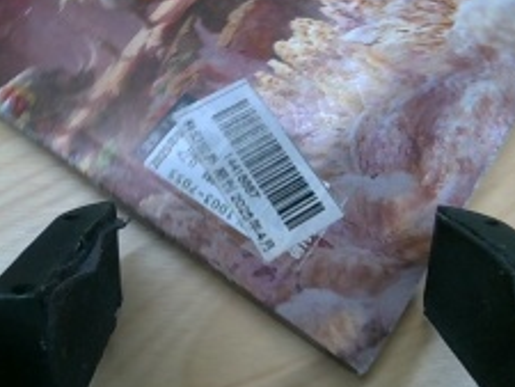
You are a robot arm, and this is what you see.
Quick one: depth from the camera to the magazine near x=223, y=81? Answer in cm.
11.7 centimetres
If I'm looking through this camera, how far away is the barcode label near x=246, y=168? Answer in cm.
10.9 centimetres
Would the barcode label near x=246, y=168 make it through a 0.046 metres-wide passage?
yes
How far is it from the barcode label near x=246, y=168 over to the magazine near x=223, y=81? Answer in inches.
0.9 inches
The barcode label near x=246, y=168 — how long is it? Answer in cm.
4.0 centimetres
